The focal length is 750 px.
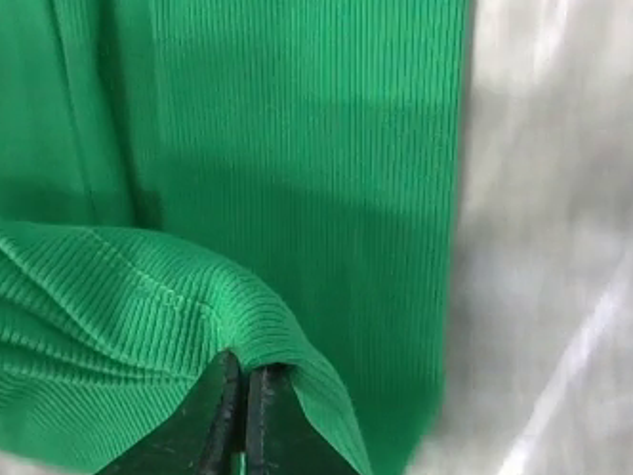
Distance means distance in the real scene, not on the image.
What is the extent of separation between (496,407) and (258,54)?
11.7cm

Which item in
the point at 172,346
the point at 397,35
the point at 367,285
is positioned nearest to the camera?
the point at 172,346

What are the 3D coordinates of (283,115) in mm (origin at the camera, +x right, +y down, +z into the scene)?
(-9, -32, 197)

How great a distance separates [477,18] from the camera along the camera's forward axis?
17.9 centimetres

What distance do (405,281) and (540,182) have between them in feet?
0.139

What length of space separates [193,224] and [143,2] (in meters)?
0.062

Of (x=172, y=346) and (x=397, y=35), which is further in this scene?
(x=397, y=35)

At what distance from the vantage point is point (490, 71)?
18.2 centimetres

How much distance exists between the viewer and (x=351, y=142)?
0.636 ft

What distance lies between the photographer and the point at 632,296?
18.8 centimetres

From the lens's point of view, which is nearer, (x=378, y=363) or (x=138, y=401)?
(x=138, y=401)

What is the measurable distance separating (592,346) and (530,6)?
3.38 inches

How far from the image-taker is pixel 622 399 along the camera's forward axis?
0.197m

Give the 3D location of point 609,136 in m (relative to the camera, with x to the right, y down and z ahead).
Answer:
(0.067, -0.023, 0.177)

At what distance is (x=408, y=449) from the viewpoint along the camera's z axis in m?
0.212

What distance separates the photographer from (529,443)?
0.212 m

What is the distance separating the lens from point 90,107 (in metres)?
0.215

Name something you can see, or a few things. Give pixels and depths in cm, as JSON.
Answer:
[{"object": "bunched hem", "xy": [12, 319], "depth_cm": 16.6}]
